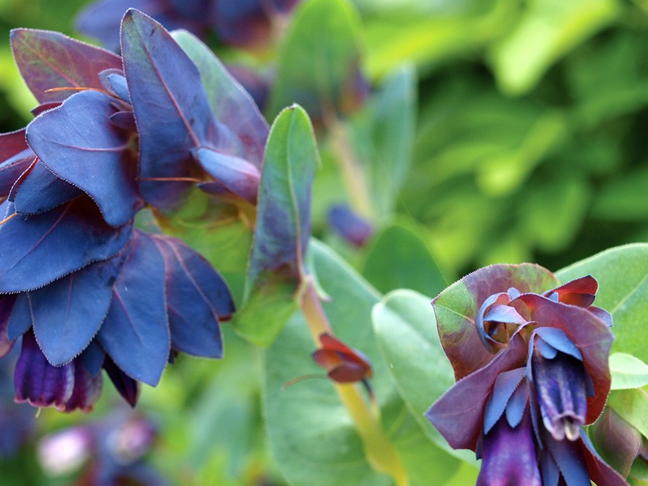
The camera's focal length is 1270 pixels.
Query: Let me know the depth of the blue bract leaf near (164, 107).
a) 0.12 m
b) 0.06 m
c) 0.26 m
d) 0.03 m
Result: c
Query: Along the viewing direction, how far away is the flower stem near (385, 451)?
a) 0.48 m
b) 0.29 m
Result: b
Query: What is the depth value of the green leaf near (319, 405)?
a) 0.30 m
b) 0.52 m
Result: a
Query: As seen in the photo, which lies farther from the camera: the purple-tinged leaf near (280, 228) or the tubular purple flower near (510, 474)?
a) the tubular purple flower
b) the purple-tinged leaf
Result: b
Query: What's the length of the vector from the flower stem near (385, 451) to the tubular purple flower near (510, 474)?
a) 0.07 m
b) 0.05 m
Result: a
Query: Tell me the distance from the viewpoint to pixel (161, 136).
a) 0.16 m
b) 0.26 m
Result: b
